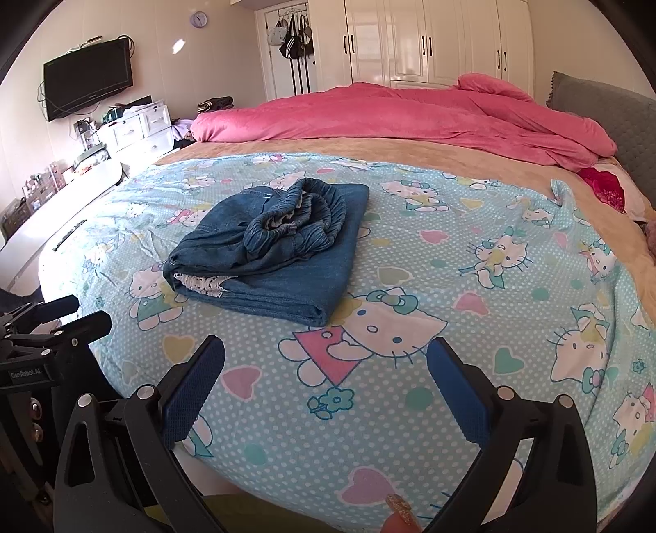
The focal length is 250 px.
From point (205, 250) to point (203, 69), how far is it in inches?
110.75

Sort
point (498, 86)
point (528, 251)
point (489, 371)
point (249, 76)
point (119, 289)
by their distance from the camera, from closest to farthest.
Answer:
point (489, 371) → point (528, 251) → point (119, 289) → point (498, 86) → point (249, 76)

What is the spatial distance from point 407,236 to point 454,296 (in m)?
0.105

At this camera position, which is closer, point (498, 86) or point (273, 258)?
point (273, 258)

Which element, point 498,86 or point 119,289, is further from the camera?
point 498,86

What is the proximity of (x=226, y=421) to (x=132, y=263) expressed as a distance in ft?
0.955

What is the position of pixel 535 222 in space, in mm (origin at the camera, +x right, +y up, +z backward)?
(318, 71, -278)

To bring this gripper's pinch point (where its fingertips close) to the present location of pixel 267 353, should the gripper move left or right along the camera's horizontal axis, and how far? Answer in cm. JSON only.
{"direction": "left", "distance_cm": 4.4}

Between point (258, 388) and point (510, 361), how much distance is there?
18.7 cm

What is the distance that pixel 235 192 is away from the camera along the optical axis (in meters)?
0.435

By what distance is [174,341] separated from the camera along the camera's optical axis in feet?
0.634

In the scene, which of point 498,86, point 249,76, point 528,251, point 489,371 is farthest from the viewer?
point 249,76

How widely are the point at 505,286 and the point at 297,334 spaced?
0.201 m

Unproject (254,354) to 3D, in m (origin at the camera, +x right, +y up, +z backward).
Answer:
(-0.053, -0.063, -0.176)

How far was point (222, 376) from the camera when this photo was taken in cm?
16.5

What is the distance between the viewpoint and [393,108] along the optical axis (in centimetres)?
65.7

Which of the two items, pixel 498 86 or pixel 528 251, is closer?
pixel 528 251

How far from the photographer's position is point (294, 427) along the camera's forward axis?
0.136 metres

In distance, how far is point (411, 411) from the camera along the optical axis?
13.2cm

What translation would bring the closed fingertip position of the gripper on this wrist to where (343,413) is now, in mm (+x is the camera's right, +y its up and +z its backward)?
(10, -53, -9)

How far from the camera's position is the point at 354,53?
1.845 m

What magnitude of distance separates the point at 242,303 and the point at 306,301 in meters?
0.059

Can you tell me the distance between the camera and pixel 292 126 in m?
0.724

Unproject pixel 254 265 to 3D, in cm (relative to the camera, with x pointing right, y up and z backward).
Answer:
(-6.3, 0.3, -21.7)

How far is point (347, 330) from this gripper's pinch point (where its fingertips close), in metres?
0.058

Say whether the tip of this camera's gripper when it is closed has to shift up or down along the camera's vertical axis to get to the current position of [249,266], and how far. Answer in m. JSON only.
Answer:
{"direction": "up", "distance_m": 0.039}

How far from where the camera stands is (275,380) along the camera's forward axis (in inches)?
6.27
